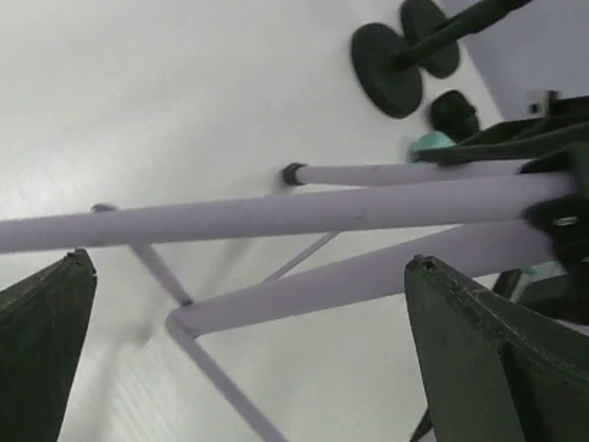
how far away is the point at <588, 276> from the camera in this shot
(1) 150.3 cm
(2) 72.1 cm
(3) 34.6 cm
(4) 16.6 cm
(4)
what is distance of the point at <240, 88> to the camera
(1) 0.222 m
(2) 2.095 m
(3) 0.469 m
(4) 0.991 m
(3)
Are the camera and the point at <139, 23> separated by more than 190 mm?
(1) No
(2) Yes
(2)
